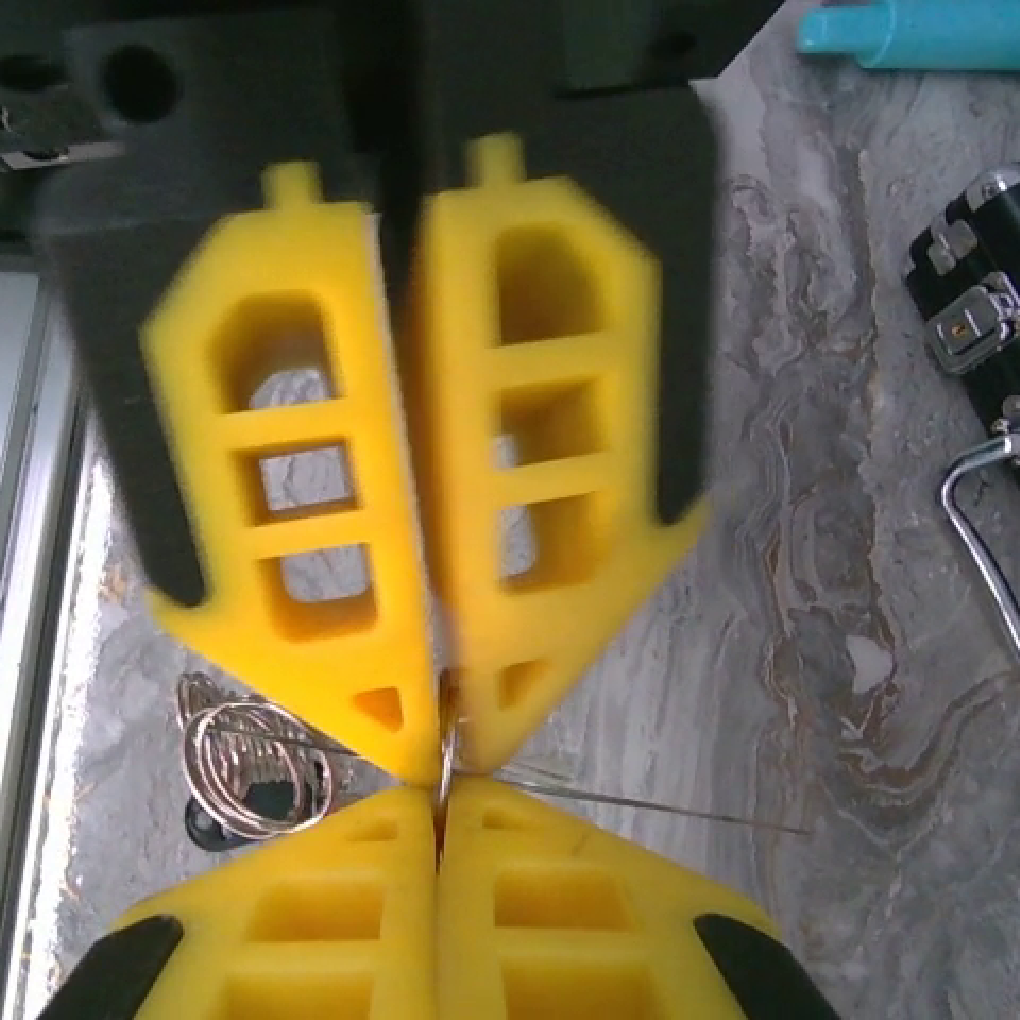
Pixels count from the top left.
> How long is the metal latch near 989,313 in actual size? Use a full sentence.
At full length, the metal latch near 989,313 measures close to 38 millimeters.
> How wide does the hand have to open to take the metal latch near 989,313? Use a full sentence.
The physical width of the metal latch near 989,313 comes out to 26 millimeters.
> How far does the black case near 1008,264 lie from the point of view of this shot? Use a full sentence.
The depth at the black case near 1008,264 is 312 millimeters.
